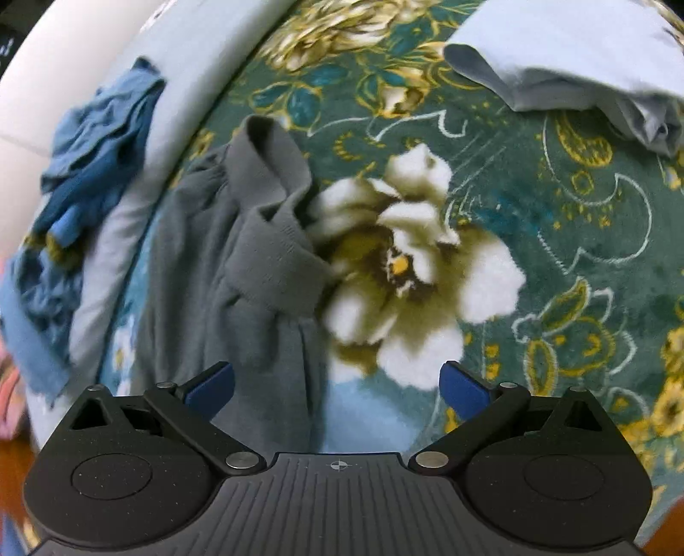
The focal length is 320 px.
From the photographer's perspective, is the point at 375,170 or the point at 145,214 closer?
the point at 375,170

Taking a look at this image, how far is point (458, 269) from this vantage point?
0.616 ft

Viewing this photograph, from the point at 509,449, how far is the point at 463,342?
0.130 metres

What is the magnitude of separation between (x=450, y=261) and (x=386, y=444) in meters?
0.125

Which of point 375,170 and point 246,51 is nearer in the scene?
point 375,170

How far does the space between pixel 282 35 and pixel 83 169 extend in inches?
12.61

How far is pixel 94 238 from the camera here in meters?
0.360

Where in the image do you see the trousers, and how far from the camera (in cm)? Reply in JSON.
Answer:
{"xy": [257, 223], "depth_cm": 21.0}

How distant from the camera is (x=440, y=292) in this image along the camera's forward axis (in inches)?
7.52

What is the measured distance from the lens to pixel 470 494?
0.045 metres

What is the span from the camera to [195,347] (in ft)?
0.793

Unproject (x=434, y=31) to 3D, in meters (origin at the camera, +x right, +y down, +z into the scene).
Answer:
(0.091, -0.250, 0.220)

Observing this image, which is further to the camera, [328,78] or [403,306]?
[328,78]

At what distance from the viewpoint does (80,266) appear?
1.224 feet

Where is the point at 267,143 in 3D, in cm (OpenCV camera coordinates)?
(-6.4, -13.2, 25.7)

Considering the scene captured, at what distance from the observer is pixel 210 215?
0.259m

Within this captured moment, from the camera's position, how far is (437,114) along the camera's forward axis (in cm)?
20.8

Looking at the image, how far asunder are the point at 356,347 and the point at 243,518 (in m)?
0.172
